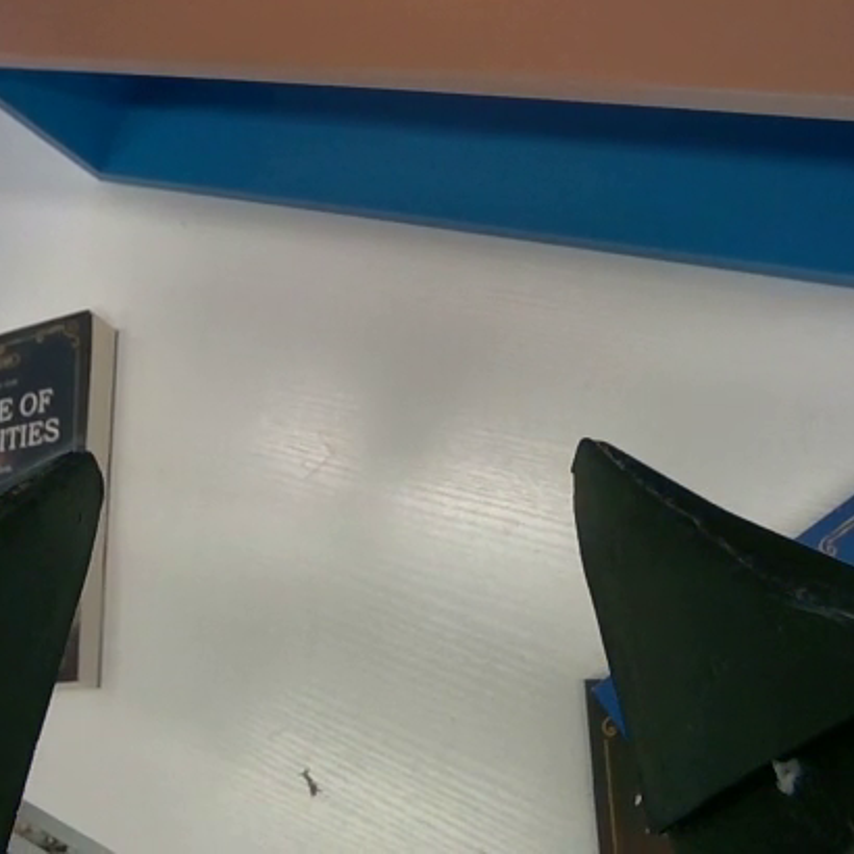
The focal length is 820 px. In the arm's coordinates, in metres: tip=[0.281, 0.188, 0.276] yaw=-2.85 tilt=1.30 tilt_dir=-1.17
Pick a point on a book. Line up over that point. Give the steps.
Book: pixel (9, 400)
Going straight down, the gripper lands at: (571, 605)
Error right in the image ≈ -0.316 m
Error up in the image ≈ 0.133 m
Image right, in the arm's axes = (cos(yaw), sin(yaw)) = (cos(-2.85), sin(-2.85)) = (-0.958, -0.287)
Image up, in the arm's axes = (-sin(yaw), cos(yaw)) = (0.287, -0.958)
Move = error right * image right + error up * image up = -0.316 * (-0.958, -0.287) + 0.133 * (0.287, -0.958) = (0.341, -0.037) m
New position = tip + move = (0.281, 0.188) + (0.341, -0.037) = (0.622, 0.151) m
Length of the move = sqrt(0.341^2 + (-0.037)^2) = 0.343 m
Lined up before the move (within 0.02 m)? 0.343 >= 0.02, so no
